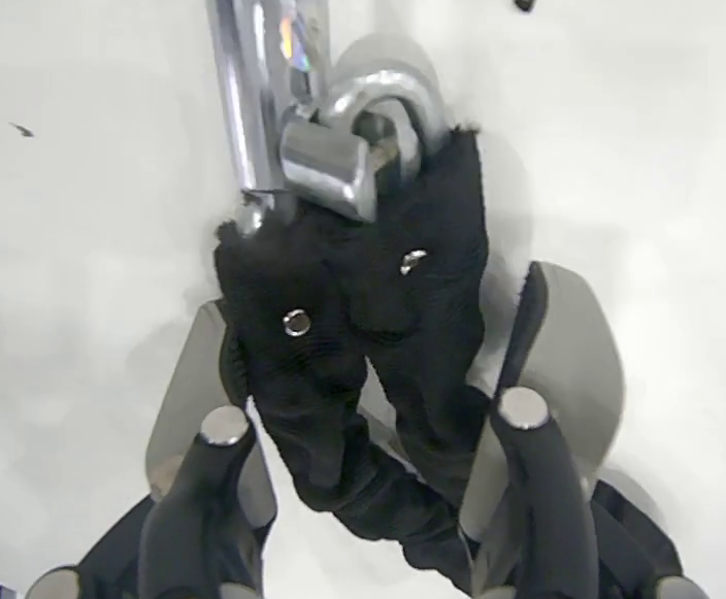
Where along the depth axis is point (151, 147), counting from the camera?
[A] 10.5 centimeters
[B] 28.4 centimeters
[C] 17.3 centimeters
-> A
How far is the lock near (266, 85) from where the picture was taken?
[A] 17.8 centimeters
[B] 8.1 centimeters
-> B
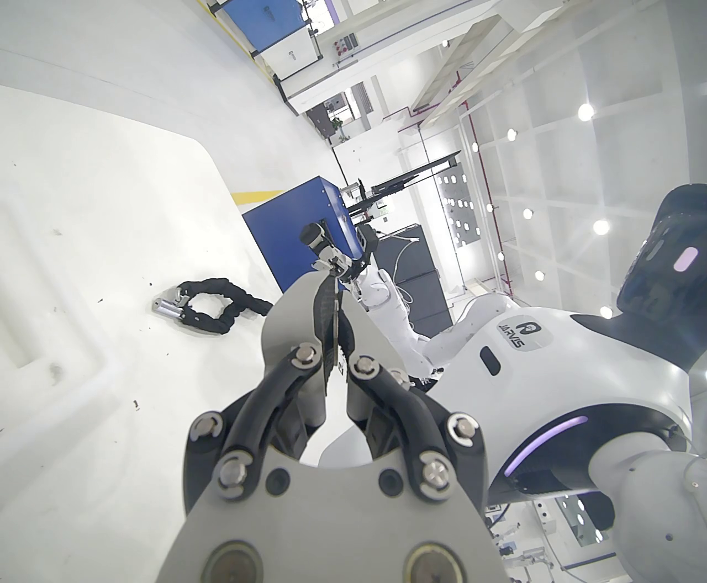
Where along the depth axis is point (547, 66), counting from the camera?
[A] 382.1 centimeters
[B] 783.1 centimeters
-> A
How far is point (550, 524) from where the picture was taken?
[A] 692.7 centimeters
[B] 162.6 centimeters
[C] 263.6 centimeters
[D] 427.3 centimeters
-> D
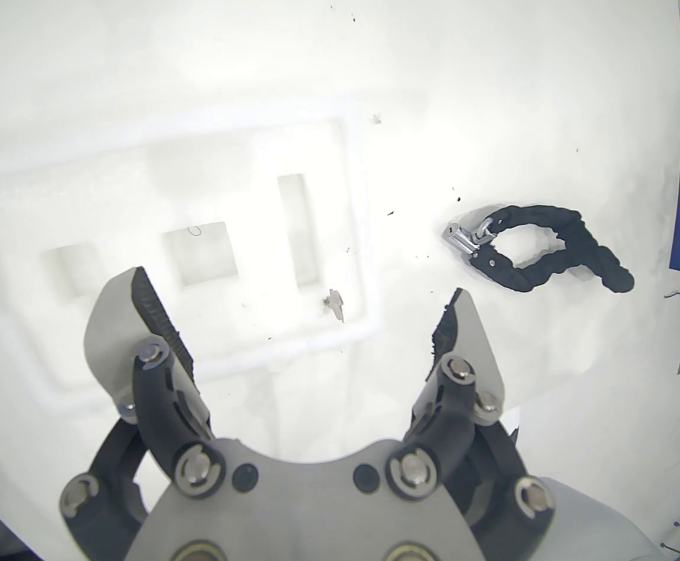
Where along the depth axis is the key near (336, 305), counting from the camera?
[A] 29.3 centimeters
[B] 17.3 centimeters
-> A
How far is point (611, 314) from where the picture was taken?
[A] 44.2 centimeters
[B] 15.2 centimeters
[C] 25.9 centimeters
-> A
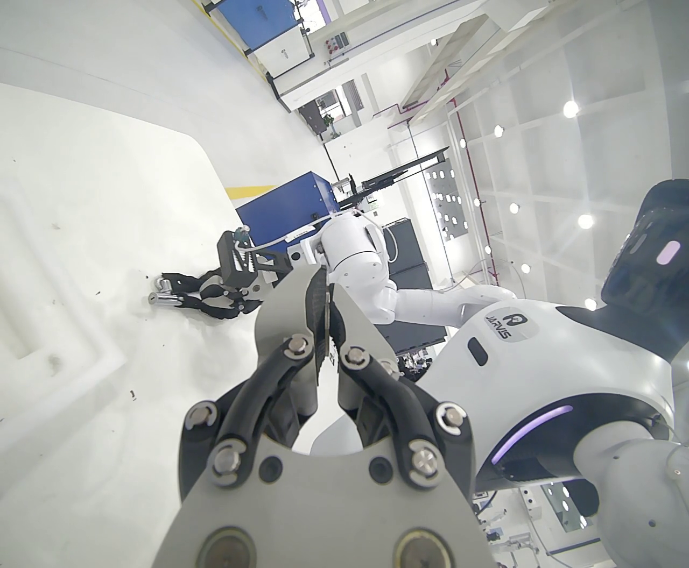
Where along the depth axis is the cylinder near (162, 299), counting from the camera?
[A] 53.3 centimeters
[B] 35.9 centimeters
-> B
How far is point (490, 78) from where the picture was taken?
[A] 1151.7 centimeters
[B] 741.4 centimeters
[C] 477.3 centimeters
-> C
